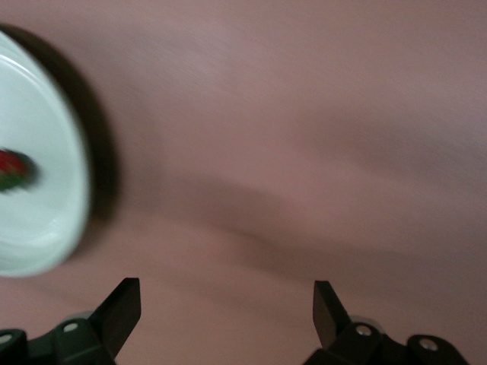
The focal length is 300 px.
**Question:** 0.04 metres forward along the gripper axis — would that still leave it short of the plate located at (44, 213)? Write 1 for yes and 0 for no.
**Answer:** 1

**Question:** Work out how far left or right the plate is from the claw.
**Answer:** left by 0.15 metres

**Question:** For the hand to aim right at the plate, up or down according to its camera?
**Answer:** up

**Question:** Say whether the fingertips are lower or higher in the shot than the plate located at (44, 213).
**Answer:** lower

